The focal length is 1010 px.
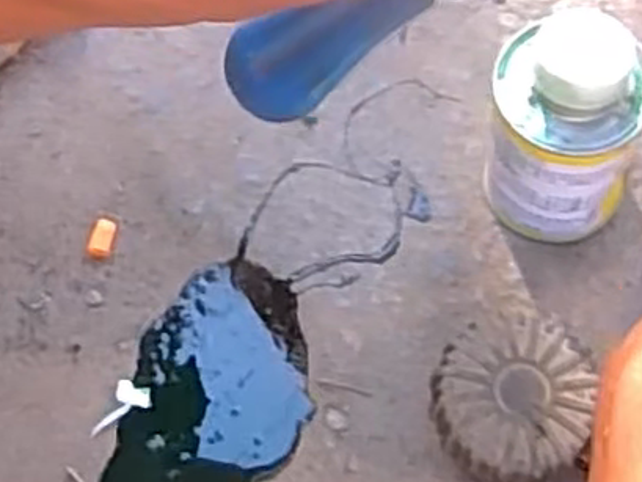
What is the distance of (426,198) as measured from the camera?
0.495 meters

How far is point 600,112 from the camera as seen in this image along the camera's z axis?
0.399 meters

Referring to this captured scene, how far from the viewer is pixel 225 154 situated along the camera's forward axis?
51.9 centimetres

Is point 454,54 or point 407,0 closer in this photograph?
point 407,0

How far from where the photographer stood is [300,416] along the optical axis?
462mm

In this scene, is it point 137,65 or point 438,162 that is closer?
point 438,162

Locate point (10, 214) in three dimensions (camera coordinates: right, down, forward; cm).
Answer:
(-15.9, -1.4, 52.9)

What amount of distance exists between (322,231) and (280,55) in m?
0.256

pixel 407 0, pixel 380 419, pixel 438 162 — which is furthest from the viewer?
pixel 438 162

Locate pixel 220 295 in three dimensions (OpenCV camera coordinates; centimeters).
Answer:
(-4.8, 2.6, 49.0)

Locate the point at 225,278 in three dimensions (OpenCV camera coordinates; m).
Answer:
(-0.046, 0.018, 0.494)

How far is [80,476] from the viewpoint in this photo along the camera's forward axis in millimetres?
459

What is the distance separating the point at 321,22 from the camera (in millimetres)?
231

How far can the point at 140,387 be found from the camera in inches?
18.74

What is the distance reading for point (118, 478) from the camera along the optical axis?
0.457 m

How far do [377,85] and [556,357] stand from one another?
0.180 metres

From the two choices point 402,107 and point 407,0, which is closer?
point 407,0

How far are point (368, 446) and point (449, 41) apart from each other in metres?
0.216

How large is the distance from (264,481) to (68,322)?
0.125 m

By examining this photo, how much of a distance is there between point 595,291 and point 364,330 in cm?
10.8

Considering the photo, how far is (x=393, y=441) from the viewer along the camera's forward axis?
45.1 cm

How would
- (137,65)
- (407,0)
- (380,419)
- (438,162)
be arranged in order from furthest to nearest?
1. (137,65)
2. (438,162)
3. (380,419)
4. (407,0)

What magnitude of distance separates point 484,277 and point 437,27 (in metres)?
0.144
